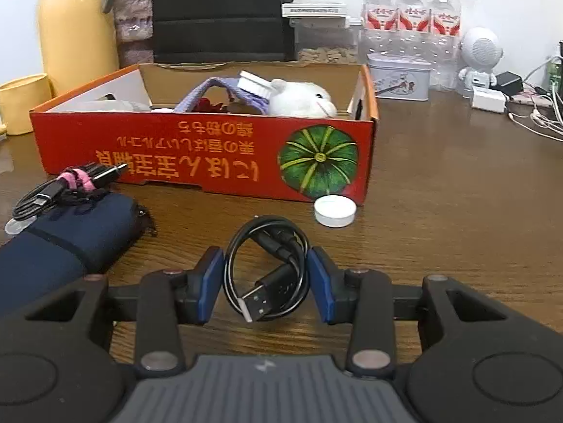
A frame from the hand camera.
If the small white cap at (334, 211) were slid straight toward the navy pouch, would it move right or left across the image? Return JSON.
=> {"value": "left"}
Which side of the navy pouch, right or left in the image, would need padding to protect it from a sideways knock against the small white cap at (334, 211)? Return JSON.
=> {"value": "right"}
